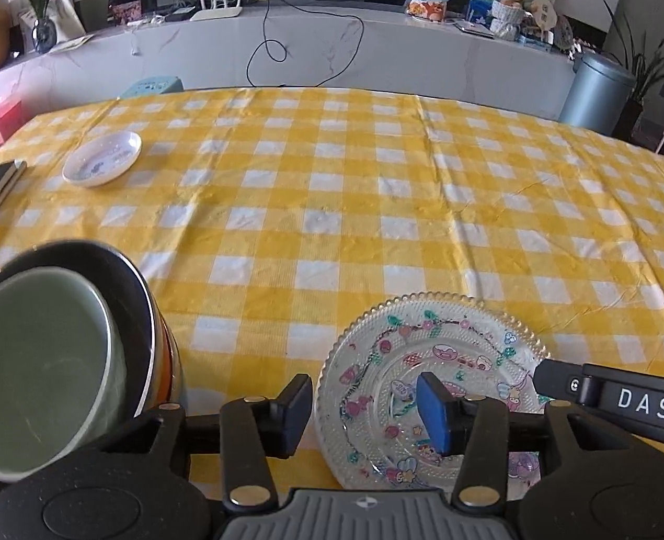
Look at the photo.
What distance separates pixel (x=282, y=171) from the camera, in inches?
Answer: 14.2 in.
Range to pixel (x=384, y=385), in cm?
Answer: 20.8 cm.
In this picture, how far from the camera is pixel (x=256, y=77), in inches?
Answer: 54.9 in.
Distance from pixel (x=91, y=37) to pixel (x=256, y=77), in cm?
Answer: 83.3 cm.
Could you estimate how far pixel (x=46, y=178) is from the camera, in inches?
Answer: 14.1 in.
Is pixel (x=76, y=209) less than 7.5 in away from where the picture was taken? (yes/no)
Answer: No.
